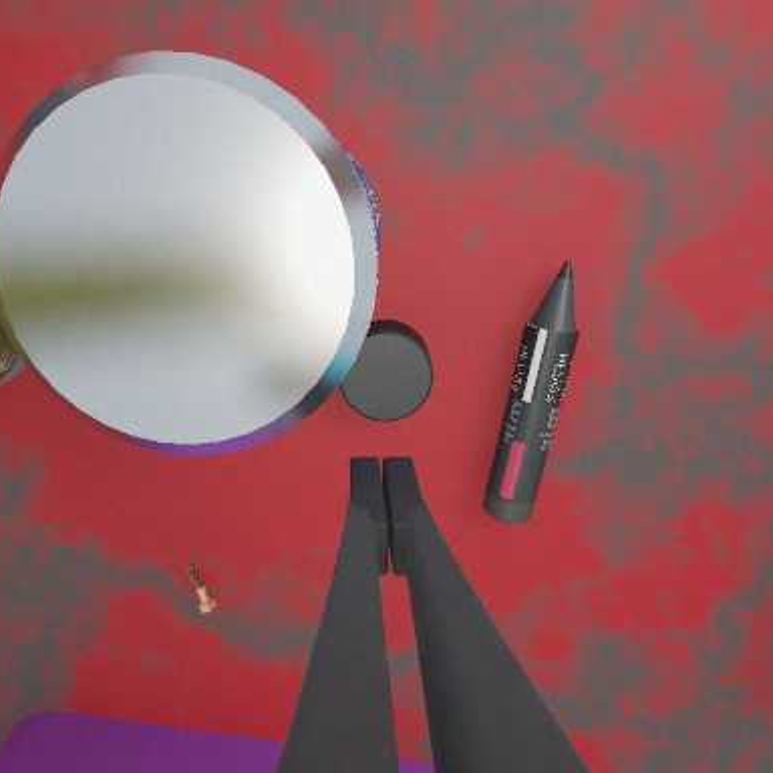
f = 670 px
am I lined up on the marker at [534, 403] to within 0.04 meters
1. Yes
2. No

2

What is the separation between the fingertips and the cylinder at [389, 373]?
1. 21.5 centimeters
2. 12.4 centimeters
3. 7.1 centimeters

3

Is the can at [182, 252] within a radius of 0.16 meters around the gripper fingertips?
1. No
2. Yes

2

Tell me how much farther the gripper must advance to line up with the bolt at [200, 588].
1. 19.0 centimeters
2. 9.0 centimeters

2

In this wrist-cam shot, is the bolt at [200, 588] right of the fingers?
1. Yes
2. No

2

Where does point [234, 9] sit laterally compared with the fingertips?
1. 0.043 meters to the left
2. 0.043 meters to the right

1

